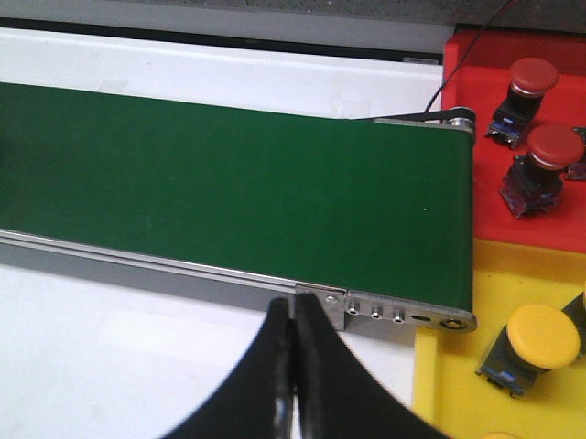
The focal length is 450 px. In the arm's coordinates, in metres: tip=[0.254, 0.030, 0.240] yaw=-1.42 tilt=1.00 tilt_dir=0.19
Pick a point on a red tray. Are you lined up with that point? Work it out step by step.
Red tray: at (479, 86)
Spot straight below the gripper: below the picture
Gap right in the picture ≈ 0.181 m
Gap up in the picture ≈ 0.346 m
Picture right, in the arm's axes = (cos(yaw), sin(yaw)) = (cos(-1.42), sin(-1.42)) = (0.150, -0.989)
Picture up, in the arm's axes = (-sin(yaw), cos(yaw)) = (0.989, 0.150)
Move = gap right * picture right + gap up * picture up = 0.181 * (0.150, -0.989) + 0.346 * (0.989, 0.150) = (0.369, -0.127) m
New position = tip + move = (0.254, 0.030) + (0.369, -0.127) = (0.623, -0.097) m
Distance to move = sqrt(0.369^2 + (-0.127)^2) = 0.390 m
Lined up (within 0.02 m)? 0.390 >= 0.02, so no
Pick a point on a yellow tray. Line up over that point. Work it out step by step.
Yellow tray: at (454, 398)
Spot straight below the gripper: below the picture
Gap right in the picture ≈ 0.092 m
Gap up in the picture ≈ 0.039 m
Picture right, in the arm's axes = (cos(yaw), sin(yaw)) = (cos(-1.42), sin(-1.42)) = (0.150, -0.989)
Picture up, in the arm's axes = (-sin(yaw), cos(yaw)) = (0.989, 0.150)
Move = gap right * picture right + gap up * picture up = 0.092 * (0.150, -0.989) + 0.039 * (0.989, 0.150) = (0.052, -0.085) m
New position = tip + move = (0.254, 0.030) + (0.052, -0.085) = (0.306, -0.055) m
Distance to move = sqrt(0.052^2 + (-0.085)^2) = 0.100 m
Lined up before the move (within 0.02 m)? 0.100 >= 0.02, so no
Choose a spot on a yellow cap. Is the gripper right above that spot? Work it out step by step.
Yellow cap: at (544, 337)
Spot straight below the gripper: below the picture
Gap right in the picture ≈ 0.128 m
Gap up in the picture ≈ 0.050 m
Picture right, in the arm's axes = (cos(yaw), sin(yaw)) = (cos(-1.42), sin(-1.42)) = (0.150, -0.989)
Picture up, in the arm's axes = (-sin(yaw), cos(yaw)) = (0.989, 0.150)
Move = gap right * picture right + gap up * picture up = 0.128 * (0.150, -0.989) + 0.050 * (0.989, 0.150) = (0.069, -0.119) m
New position = tip + move = (0.254, 0.030) + (0.069, -0.119) = (0.323, -0.089) m
Distance to move = sqrt(0.069^2 + (-0.119)^2) = 0.138 m
Lined up (within 0.02 m)? 0.138 >= 0.02, so no
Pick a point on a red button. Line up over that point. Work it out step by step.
Red button: at (534, 75)
Spot straight below the gripper: below the picture
Gap right in the picture ≈ 0.187 m
Gap up in the picture ≈ 0.265 m
Picture right, in the arm's axes = (cos(yaw), sin(yaw)) = (cos(-1.42), sin(-1.42)) = (0.150, -0.989)
Picture up, in the arm's axes = (-sin(yaw), cos(yaw)) = (0.989, 0.150)
Move = gap right * picture right + gap up * picture up = 0.187 * (0.150, -0.989) + 0.265 * (0.989, 0.150) = (0.290, -0.145) m
New position = tip + move = (0.254, 0.030) + (0.290, -0.145) = (0.544, -0.115) m
Distance to move = sqrt(0.290^2 + (-0.145)^2) = 0.324 m
Lined up before the move (within 0.02 m)? 0.324 >= 0.02, so no
